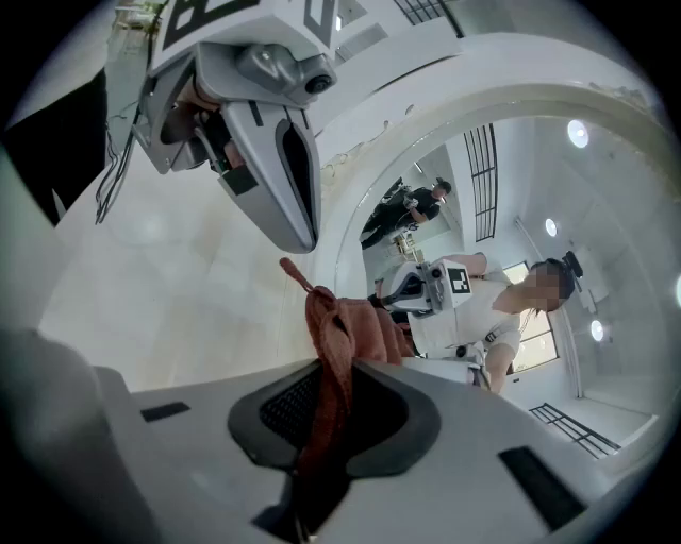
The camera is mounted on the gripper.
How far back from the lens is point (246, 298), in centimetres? about 19.5 centimetres
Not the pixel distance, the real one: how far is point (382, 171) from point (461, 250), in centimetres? about 639.1 centimetres
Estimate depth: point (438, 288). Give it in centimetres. about 26.2 centimetres
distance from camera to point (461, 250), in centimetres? about 493.7 centimetres
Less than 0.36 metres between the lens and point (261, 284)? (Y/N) Y
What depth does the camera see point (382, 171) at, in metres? about 0.231 metres
